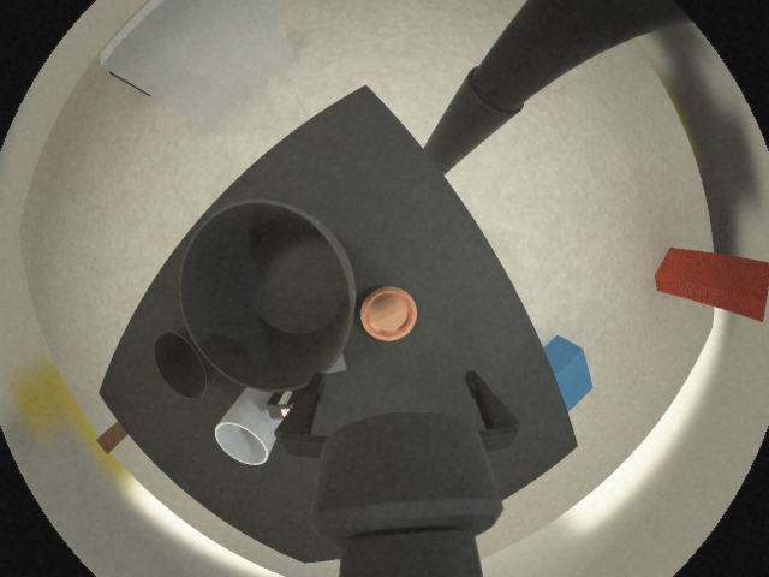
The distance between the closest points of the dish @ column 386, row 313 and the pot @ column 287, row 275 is 0.7 in.
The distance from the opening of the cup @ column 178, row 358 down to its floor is 2.8 in.
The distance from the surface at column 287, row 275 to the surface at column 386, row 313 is 5.1 in.
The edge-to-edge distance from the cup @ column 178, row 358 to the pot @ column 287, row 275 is 2.1 in.
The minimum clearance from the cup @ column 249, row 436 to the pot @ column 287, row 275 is 3.3 in.
